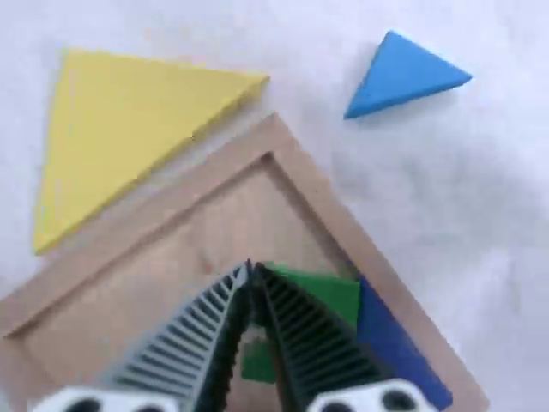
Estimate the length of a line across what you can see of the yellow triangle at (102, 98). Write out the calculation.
True size ≈ 4.8 cm
Endpoints: (68, 50), (154, 169)
Size in the image = √((154 − 68)² + (169 − 50)²) = 147 px
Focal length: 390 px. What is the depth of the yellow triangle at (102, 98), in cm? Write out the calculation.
Depth = focal length × true size / size in the image = 390 × 4.8 / 147 = 12.7 cm
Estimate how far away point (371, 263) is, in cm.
12.9
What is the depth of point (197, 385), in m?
0.080
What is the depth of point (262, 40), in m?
0.141
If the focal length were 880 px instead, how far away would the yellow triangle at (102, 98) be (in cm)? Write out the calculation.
Depth = focal length × true size / size in the image = 880 × 4.8 / 147 = 28.7 cm
